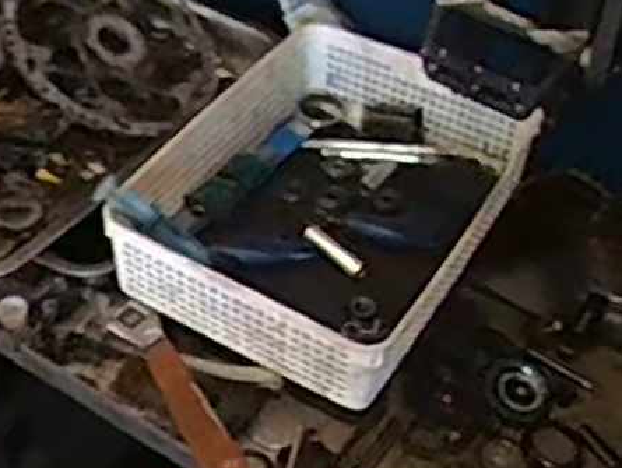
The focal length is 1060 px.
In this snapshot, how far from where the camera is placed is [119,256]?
2.621 feet

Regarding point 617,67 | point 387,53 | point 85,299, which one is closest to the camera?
point 617,67

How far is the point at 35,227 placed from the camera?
2.846ft

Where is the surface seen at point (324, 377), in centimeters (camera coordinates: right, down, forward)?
(1.0, 10.2, 76.1)

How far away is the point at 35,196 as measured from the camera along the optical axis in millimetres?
891

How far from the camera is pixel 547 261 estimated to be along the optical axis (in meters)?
0.919

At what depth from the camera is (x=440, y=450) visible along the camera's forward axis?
0.799m

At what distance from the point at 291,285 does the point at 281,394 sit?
0.278 feet

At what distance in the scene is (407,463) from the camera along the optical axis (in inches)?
30.99

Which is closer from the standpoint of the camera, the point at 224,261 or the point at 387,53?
the point at 224,261

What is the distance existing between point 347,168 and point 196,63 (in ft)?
0.600

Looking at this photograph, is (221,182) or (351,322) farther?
(221,182)

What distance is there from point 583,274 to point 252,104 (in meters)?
0.329

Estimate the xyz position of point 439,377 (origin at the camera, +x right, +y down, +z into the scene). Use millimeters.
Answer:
(101, 113, 839)

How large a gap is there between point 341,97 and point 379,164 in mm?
90

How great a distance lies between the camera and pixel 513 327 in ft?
2.903

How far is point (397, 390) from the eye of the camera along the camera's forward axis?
0.822m

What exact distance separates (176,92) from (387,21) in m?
0.203

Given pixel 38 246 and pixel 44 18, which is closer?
pixel 38 246

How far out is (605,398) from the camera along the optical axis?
836 millimetres

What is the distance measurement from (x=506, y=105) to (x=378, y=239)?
257mm

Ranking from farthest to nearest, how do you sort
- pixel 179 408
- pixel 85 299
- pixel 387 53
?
pixel 387 53 → pixel 85 299 → pixel 179 408

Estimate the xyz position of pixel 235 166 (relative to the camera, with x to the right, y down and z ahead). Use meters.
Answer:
(-0.065, -0.058, 0.923)
